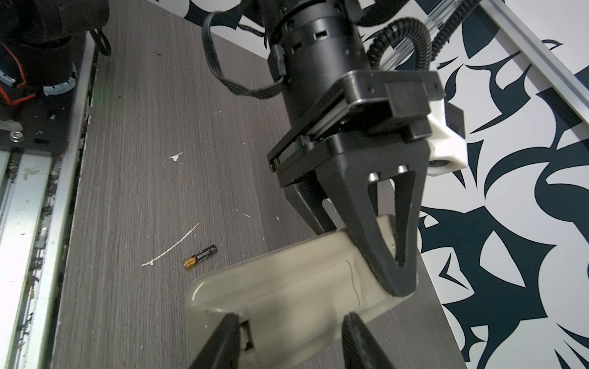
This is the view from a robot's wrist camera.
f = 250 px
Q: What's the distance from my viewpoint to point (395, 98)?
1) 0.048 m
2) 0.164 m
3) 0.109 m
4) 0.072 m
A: 3
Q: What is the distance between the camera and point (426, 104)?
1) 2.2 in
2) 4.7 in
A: 2
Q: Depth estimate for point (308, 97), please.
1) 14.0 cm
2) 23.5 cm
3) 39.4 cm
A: 1
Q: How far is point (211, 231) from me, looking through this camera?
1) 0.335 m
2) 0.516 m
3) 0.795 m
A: 1
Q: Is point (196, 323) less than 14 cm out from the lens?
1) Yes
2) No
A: 1
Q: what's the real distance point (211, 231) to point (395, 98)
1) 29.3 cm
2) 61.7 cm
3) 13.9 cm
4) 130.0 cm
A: 1
